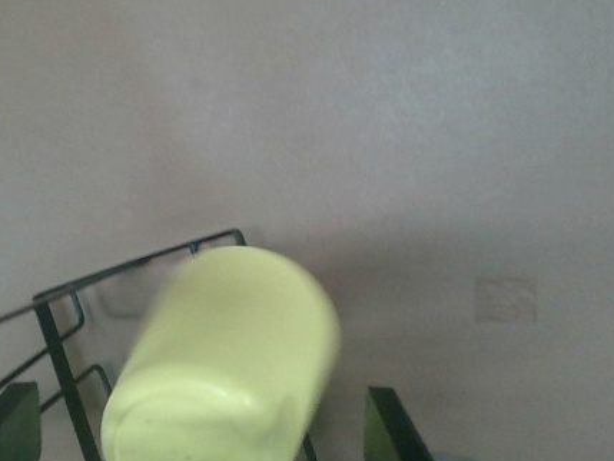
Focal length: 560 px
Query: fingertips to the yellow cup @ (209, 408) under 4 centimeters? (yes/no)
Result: yes
